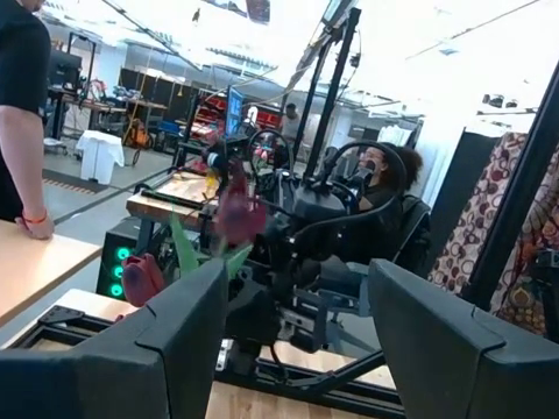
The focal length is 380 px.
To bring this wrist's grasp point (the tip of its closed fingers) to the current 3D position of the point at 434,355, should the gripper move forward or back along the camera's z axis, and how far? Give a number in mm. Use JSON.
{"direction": "back", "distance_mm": 37}

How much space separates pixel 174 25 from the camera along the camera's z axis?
16.958 feet

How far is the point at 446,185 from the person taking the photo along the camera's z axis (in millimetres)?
3800

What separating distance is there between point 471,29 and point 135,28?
168.20 inches

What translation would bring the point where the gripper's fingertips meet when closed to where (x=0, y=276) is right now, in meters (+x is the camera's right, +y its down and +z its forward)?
(-0.620, 0.127, 0.692)

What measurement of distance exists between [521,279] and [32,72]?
2.909m

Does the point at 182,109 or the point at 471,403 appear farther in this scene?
the point at 182,109

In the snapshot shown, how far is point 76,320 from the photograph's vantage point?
2.301 ft

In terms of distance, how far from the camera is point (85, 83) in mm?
5329

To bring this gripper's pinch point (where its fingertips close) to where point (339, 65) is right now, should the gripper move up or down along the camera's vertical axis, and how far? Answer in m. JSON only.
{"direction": "up", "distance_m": 0.666}

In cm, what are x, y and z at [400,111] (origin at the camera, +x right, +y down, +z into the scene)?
(162.0, -132.3, 512.7)

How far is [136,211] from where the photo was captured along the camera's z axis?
1.630 meters

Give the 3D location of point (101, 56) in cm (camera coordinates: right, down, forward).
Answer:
(-253.6, -218.7, 529.5)

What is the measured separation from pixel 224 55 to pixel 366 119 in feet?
7.091

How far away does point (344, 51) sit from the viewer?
1.697 meters

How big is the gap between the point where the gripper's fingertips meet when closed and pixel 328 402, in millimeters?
680

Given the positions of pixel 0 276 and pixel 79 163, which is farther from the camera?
pixel 79 163

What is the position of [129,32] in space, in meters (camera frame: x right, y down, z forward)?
(-2.101, -2.493, 5.219)

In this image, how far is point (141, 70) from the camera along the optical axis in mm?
5354

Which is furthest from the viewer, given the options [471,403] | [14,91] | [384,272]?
[14,91]

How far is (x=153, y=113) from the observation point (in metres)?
5.504

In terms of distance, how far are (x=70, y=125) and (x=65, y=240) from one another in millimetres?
5131

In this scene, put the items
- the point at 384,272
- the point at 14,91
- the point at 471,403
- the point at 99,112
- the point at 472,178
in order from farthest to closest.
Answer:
the point at 99,112
the point at 472,178
the point at 14,91
the point at 384,272
the point at 471,403

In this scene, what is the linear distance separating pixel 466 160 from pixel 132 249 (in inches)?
122.96

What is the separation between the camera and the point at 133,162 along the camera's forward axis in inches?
222.97

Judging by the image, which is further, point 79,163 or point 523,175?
point 79,163

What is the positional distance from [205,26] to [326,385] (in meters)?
5.408
